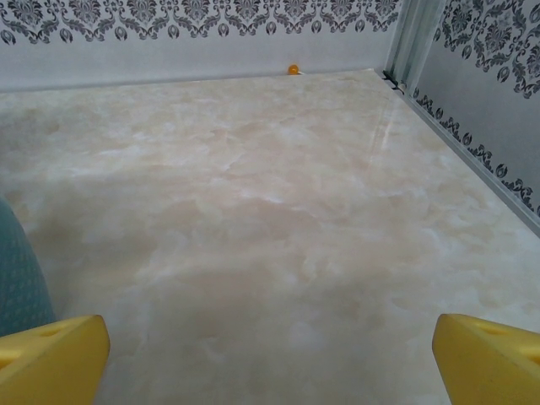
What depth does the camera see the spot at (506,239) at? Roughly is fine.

9 in.

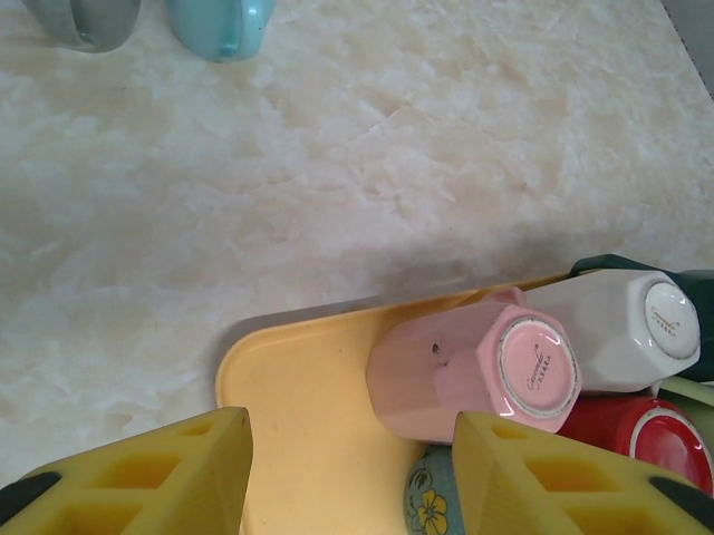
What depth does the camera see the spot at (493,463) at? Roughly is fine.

3 in.

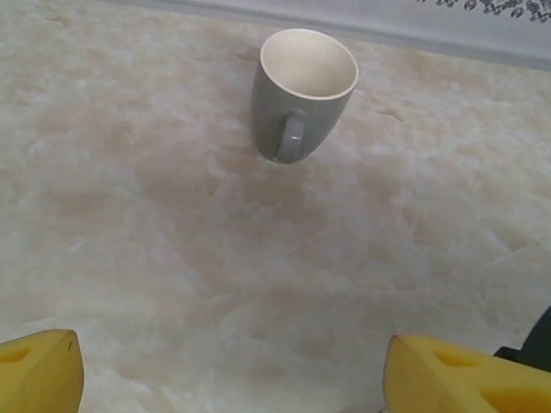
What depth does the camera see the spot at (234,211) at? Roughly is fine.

17 in.

